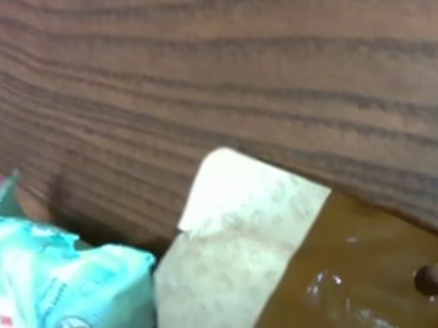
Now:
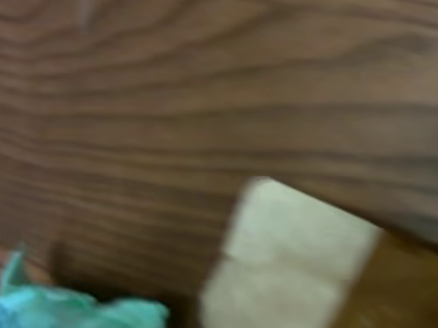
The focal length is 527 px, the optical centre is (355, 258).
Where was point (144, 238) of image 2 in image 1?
[144, 178]
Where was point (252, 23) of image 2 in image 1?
out of view
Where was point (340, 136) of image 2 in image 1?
[368, 77]
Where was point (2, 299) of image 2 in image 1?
out of view
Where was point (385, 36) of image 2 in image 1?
out of view
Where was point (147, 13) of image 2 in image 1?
out of view
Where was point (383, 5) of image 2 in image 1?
out of view
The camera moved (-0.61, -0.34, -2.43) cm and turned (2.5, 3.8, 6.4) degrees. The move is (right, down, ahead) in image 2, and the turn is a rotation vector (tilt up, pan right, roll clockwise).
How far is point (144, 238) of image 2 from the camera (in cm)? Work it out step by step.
Same point in image 1: (144, 178)
Lens distortion: small
Without the rotation = (144, 178) rotated by (-2.5, -3.8, -6.4) degrees = (97, 226)
Parallax in x = 97 - 144 = -47 px
Pixels from centre = 97 - 355 = -258 px
Depth = (focal length * move right - pixels from centre * move ahead) / parallax = (527 * (-0.61) - (-258) * (-2.43)) / (-47) = (-321.47 - 626.94) / (-47) = -948.41 / (-47) = 20.2 cm
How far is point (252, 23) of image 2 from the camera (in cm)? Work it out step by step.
Same point in image 1: out of view, so can't triangulate
Depth by eye: about 17.5 cm
